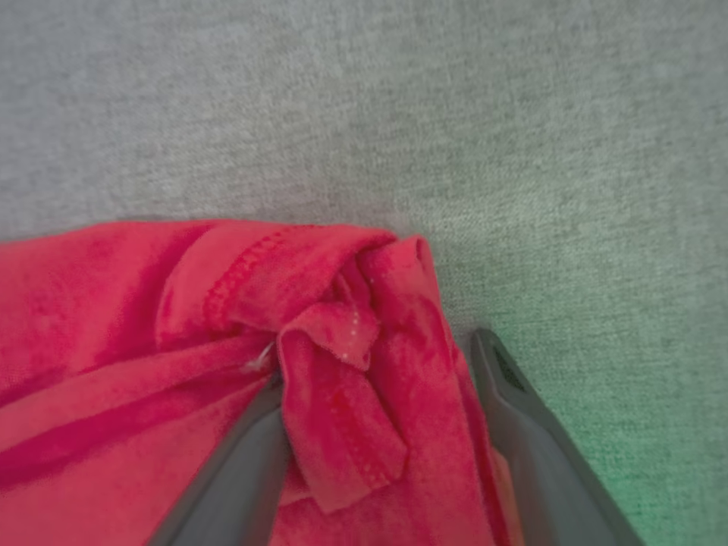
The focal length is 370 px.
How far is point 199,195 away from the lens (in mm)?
97

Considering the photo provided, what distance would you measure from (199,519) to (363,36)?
0.337 ft

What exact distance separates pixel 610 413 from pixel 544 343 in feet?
0.07

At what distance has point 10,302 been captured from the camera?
0.327 ft

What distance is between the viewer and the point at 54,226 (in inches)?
4.14

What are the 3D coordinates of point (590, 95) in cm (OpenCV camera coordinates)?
(5.1, -4.0, 8.0)

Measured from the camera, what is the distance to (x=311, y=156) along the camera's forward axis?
9.1 cm

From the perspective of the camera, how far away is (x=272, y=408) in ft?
0.26

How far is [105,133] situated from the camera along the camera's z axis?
10.1cm

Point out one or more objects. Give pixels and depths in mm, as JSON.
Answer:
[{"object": "garment", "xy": [97, 342], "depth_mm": 94}]

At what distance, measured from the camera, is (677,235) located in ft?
0.25

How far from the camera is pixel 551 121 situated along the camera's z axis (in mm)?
81

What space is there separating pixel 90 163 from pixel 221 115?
3.9 centimetres

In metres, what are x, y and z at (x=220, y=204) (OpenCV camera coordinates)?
(-0.036, -0.017, 0.096)

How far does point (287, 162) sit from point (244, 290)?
0.03m
